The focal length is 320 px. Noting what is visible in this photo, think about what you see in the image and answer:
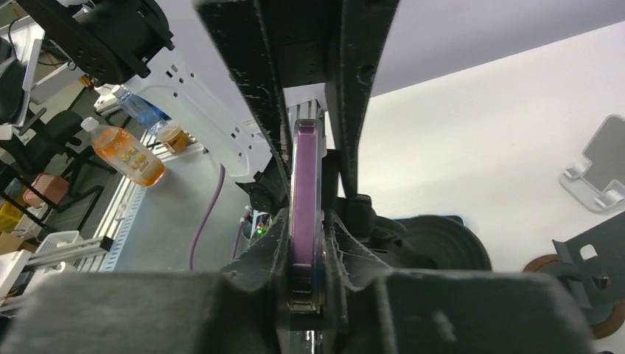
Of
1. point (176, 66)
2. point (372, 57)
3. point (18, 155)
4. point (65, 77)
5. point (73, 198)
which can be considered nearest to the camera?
point (372, 57)

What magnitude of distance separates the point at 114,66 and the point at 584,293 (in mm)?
510

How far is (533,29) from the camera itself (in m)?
0.626

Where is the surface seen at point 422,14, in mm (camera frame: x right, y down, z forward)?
(215, -315, 609)

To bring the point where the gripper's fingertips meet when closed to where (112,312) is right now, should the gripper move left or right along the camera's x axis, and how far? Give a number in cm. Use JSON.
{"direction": "left", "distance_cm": 1.8}

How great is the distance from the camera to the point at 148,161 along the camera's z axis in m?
0.777

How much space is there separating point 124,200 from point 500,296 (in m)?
0.933

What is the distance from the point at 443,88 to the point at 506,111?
132 mm

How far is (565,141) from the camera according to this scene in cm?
46.6

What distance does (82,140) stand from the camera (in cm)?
275.9

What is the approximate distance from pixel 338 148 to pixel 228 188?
56.3 centimetres

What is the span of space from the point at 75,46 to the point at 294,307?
34.8 cm

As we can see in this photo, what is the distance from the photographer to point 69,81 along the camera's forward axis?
639 millimetres

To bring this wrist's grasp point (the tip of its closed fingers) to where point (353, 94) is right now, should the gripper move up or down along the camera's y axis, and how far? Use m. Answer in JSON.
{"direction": "up", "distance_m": 0.054}

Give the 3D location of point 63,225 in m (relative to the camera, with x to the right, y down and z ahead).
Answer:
(-1.842, 0.350, 2.345)

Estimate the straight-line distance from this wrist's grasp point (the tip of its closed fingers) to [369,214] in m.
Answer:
0.048

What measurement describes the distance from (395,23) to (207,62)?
400mm

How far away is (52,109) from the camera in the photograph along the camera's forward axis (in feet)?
9.728

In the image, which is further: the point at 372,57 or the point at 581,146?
the point at 581,146

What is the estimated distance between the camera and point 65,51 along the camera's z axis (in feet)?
1.056

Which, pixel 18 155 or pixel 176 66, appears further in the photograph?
pixel 18 155

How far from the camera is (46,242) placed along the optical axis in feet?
7.201

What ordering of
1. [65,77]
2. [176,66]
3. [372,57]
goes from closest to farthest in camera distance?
1. [372,57]
2. [176,66]
3. [65,77]

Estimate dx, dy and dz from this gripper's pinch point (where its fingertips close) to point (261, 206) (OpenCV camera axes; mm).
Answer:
(-75, 27, 342)

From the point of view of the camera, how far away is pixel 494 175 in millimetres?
477

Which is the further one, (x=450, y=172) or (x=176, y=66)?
(x=450, y=172)

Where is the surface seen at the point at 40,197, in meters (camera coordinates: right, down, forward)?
(-2.066, 0.146, 2.415)
